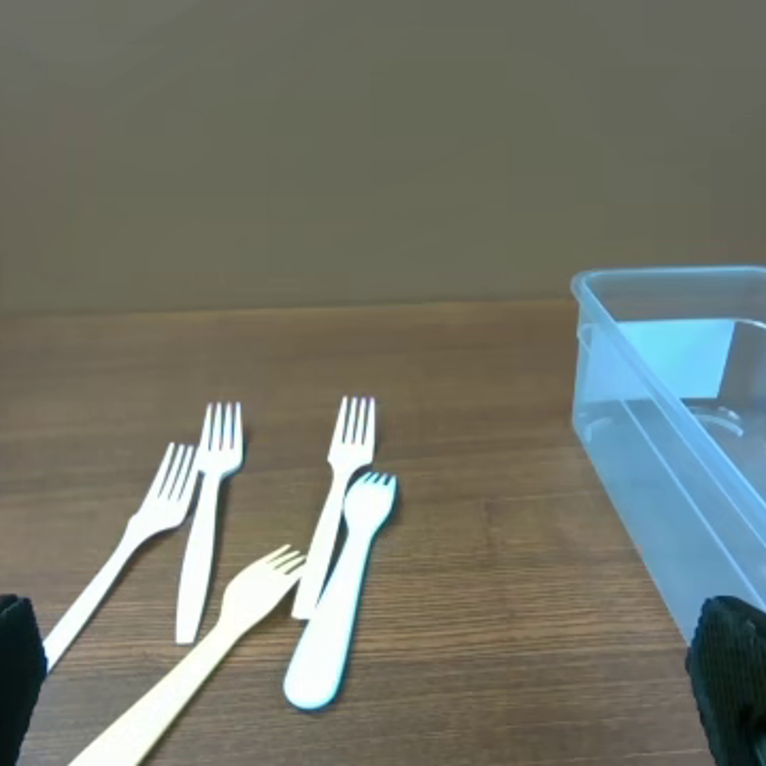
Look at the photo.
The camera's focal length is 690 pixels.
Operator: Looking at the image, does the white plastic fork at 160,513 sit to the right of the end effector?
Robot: No.
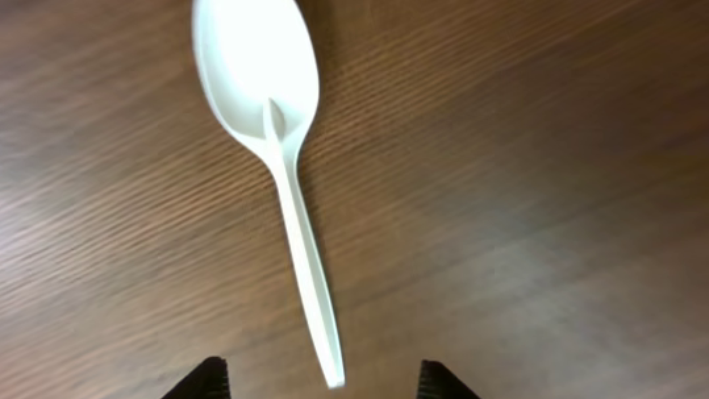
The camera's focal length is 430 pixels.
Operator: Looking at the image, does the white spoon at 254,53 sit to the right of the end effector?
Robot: No.
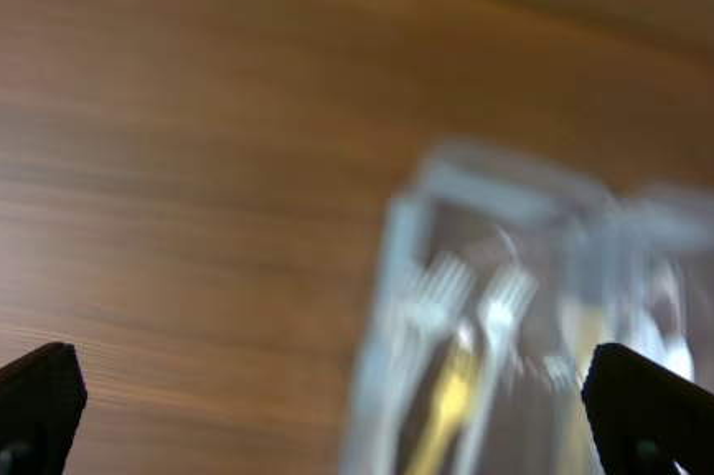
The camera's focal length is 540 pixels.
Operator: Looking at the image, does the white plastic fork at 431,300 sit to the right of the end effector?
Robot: Yes.
